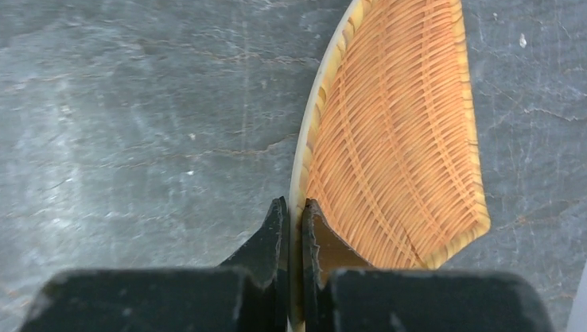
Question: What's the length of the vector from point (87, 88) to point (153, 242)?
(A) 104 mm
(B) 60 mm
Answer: (A)

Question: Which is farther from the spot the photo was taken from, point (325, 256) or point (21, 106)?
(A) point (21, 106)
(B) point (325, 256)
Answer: (A)

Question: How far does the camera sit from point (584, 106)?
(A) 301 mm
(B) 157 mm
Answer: (A)

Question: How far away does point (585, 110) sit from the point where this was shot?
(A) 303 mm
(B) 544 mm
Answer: (A)

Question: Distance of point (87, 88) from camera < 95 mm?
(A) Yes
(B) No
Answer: (B)

